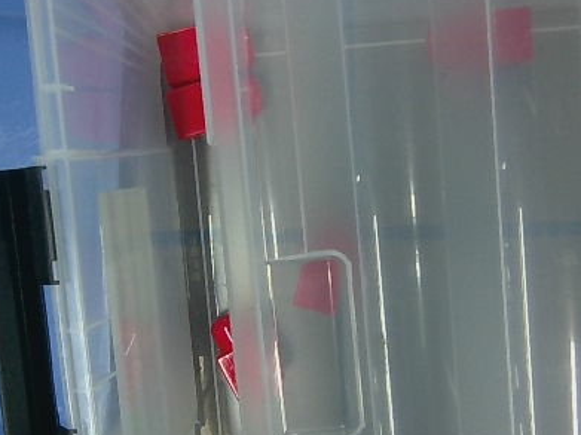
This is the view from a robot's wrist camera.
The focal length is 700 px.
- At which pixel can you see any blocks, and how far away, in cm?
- (186, 79), 43.6 centimetres
